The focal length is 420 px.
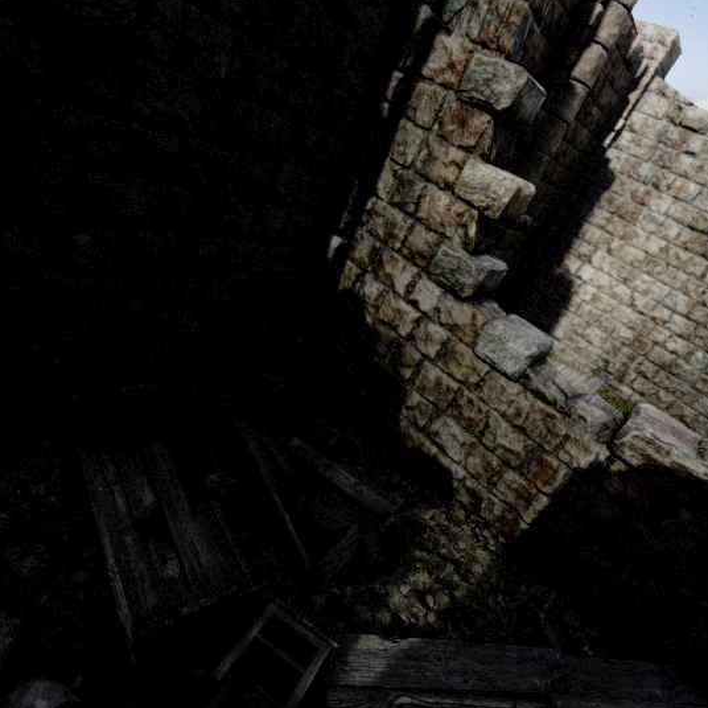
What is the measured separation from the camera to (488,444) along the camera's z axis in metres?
5.22

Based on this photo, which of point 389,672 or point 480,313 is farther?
point 480,313

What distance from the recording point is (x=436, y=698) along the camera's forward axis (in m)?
3.20

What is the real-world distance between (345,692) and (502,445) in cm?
313

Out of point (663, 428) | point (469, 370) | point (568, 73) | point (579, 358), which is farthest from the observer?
point (579, 358)

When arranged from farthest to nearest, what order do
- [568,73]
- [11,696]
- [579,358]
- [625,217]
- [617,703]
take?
[579,358], [625,217], [568,73], [617,703], [11,696]

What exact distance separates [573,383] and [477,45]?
6.87 meters

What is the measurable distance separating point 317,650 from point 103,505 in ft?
7.22

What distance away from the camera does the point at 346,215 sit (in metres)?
5.81

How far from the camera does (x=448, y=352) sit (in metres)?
5.40

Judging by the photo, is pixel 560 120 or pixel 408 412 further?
pixel 560 120

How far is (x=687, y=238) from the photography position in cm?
1074

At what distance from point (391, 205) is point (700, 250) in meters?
9.86

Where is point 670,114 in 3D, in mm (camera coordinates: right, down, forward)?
(8146, -6157, 10712)

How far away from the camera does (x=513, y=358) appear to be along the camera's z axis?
4.81 metres

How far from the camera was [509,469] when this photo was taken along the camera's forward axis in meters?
5.09

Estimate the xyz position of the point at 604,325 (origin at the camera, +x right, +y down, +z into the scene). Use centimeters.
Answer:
(746, -84, 1223)

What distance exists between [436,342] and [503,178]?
205 centimetres

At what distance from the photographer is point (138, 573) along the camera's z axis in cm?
330

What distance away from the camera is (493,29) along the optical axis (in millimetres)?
4594

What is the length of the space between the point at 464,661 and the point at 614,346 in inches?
447

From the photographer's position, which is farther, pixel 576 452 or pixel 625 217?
pixel 625 217

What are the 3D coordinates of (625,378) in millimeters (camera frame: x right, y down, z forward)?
(8051, 730, 12054)
